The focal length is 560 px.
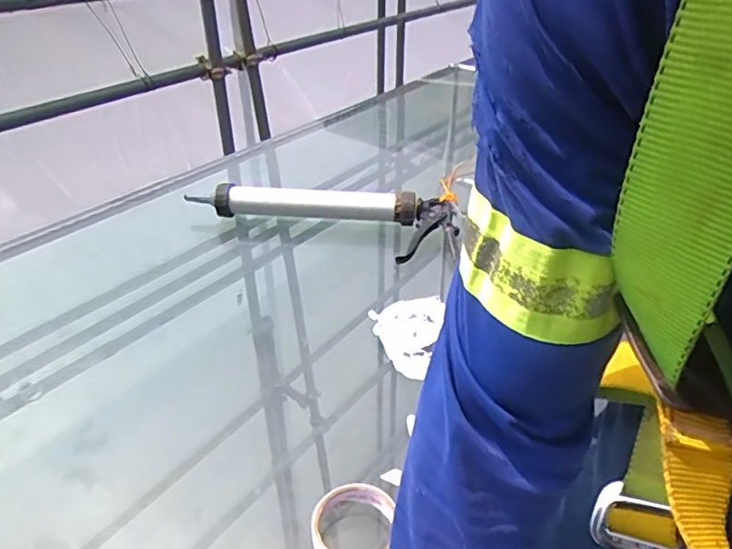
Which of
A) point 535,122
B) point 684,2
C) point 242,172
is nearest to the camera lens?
point 684,2

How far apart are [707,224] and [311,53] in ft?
9.296

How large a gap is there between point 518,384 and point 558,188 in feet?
0.341

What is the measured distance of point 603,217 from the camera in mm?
224

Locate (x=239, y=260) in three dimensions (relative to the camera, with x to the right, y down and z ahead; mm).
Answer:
(-627, -70, 2804)

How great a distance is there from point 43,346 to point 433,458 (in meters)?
2.521

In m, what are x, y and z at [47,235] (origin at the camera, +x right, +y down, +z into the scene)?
(-0.625, -0.076, 1.117)

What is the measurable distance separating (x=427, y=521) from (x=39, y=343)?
2498 mm

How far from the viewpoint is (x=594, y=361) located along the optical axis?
0.903ft

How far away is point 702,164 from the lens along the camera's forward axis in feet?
0.588

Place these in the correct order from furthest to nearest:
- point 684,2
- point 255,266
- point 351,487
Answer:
point 255,266
point 351,487
point 684,2

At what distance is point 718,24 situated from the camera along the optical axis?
162 mm

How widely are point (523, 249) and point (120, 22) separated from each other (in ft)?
7.117

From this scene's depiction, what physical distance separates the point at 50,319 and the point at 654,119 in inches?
104.34

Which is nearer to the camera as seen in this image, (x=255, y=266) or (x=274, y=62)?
(x=274, y=62)

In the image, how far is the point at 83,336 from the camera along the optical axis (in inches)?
98.41

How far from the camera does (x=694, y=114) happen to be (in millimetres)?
175

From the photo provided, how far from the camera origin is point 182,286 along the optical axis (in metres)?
2.699

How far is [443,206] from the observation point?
1.080 meters

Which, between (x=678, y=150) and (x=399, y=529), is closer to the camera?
(x=678, y=150)

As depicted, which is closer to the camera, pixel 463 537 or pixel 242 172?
pixel 463 537

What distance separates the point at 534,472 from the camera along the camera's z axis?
314 millimetres

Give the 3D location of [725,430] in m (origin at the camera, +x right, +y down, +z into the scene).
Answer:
(0.159, 0.069, 0.244)
